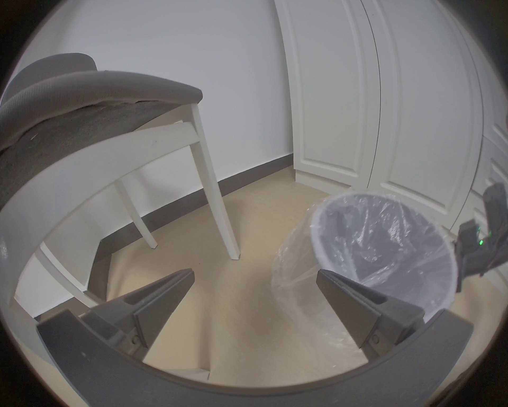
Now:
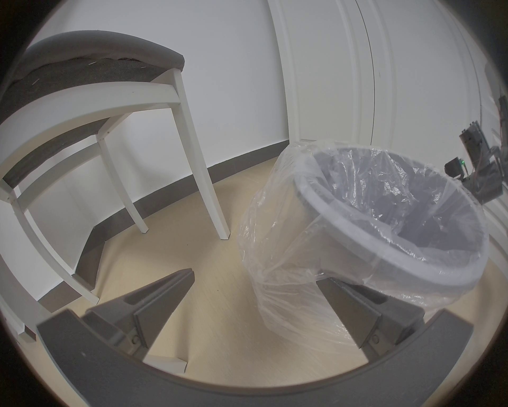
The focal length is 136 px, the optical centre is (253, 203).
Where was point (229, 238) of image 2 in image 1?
[239, 258]
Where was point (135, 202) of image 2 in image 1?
[143, 217]
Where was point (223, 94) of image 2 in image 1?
[231, 111]
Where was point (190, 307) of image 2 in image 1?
[208, 323]
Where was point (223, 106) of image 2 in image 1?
[230, 123]
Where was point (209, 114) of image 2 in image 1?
[216, 130]
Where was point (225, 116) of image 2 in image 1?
[231, 133]
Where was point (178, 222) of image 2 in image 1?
[188, 239]
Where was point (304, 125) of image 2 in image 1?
[309, 144]
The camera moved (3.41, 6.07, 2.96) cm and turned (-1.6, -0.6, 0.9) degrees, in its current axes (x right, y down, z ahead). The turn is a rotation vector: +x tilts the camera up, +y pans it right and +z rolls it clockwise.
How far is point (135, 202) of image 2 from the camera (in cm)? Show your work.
Same point in image 1: (143, 217)
Lens distortion: too large to triangulate
Estimated depth ~ 49.8 cm
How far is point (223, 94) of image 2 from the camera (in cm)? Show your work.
Same point in image 1: (231, 111)
Lens distortion: too large to triangulate
Estimated depth ~ 55.6 cm
